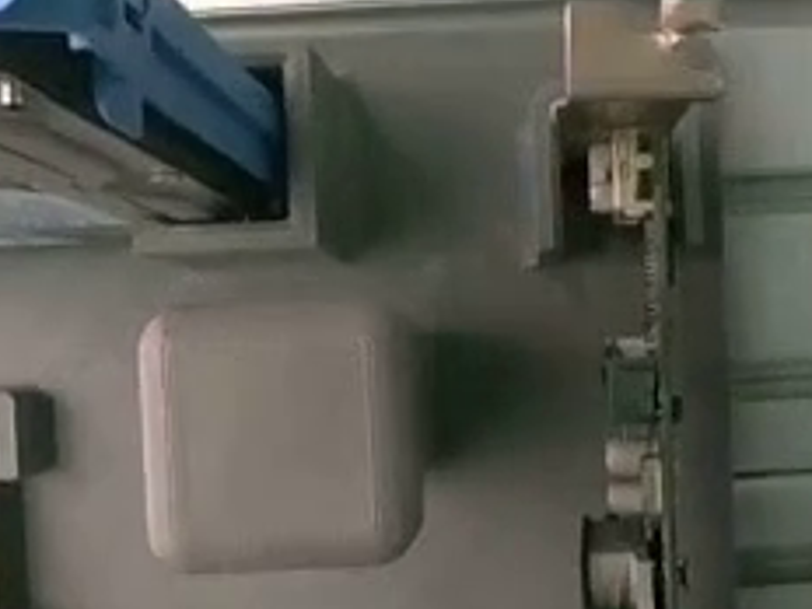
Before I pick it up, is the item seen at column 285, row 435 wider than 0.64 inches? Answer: Yes
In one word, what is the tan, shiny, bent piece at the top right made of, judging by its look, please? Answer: Metal
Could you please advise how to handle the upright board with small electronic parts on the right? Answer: Please hold it gently by its edges and avoid pressing on the small parts.
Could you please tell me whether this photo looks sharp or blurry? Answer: The photo looks rather blurry, with soft edges and little fine detail.
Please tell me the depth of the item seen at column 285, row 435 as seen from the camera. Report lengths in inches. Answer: 5.8 inches
